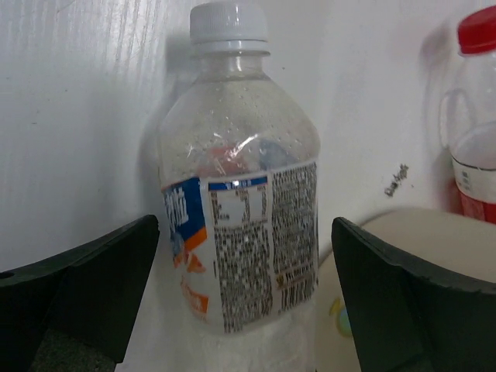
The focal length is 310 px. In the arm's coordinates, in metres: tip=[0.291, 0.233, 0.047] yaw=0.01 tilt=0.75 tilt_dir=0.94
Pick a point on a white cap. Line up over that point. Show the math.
White cap: pixel (222, 26)
Going straight down, the gripper lands at: (242, 222)
Gap right in the image ≈ -0.015 m
Gap up in the image ≈ 0.083 m
Image right, in the arm's axes = (cos(yaw), sin(yaw)) = (cos(0.01), sin(0.01)) = (1.000, 0.010)
Image up, in the arm's axes = (-sin(yaw), cos(yaw)) = (-0.010, 1.000)
Move = gap right × image right + gap up × image up = -0.015 × (1.000, 0.010) + 0.083 × (-0.010, 1.000) = (-0.016, 0.083) m
New position = tip + move = (0.291, 0.233) + (-0.016, 0.083) = (0.275, 0.316) m
Length of the move = √((-0.016)² + 0.083²) = 0.085 m
Lined up before moving (within 0.02 m)? 0.085 ≥ 0.02, so no
